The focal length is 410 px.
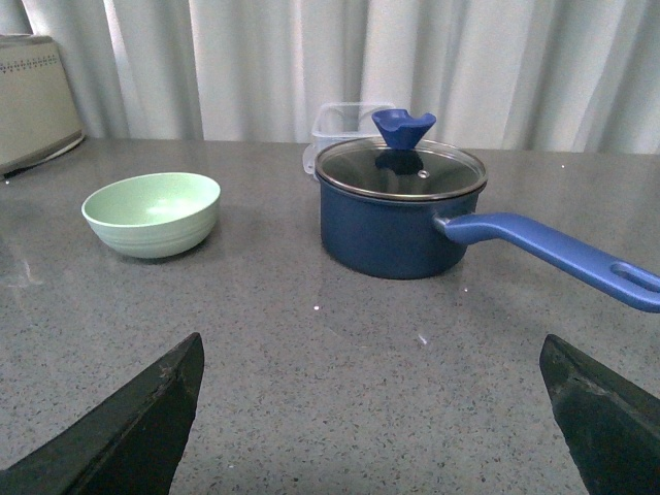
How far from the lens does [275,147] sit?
748 millimetres

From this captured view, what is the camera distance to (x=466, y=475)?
0.23 metres

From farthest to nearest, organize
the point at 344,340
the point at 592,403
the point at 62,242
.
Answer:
1. the point at 62,242
2. the point at 344,340
3. the point at 592,403

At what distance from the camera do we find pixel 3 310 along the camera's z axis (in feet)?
1.15

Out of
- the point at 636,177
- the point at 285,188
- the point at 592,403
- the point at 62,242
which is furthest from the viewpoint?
the point at 636,177

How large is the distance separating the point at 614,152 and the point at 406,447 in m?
0.80

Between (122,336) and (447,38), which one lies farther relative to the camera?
(447,38)

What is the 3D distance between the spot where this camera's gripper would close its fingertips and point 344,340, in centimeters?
22.5

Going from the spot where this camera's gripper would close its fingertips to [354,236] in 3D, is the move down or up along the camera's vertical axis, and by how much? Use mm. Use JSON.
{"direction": "up", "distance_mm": 37}

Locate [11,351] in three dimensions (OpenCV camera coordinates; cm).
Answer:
(-24.3, 7.5, 30.9)

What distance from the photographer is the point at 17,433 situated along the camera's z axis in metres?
0.25

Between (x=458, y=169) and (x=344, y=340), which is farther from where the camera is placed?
(x=458, y=169)

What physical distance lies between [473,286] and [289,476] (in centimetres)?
24.1

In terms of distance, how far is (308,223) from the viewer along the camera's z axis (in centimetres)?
49.4

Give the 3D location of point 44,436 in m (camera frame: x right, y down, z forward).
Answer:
(-0.174, 0.112, 0.248)

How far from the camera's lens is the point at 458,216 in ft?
1.18

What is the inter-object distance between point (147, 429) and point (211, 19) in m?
0.76

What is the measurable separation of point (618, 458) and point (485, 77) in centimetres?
73.8

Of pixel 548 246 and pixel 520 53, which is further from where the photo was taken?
pixel 520 53

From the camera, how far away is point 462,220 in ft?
1.08

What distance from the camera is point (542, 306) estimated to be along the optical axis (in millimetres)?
360

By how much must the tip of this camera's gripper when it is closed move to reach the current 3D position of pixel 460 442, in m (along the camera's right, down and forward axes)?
(0.070, 0.092, 0.145)

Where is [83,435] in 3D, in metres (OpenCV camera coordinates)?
(-0.040, 0.030, 0.066)

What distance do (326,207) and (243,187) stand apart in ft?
0.76

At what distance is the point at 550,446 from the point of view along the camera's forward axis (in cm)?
24.4

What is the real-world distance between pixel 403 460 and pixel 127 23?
30.85 inches

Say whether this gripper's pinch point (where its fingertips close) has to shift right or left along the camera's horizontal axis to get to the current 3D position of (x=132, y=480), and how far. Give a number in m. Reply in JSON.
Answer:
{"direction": "left", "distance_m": 0.042}
